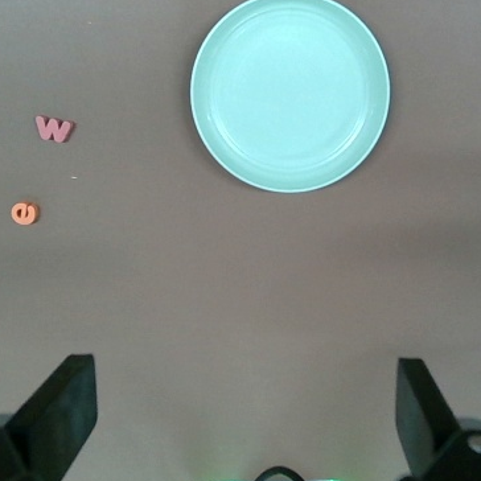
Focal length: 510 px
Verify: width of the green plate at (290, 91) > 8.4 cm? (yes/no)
Yes

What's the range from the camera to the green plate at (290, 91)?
I'd estimate 527 mm.

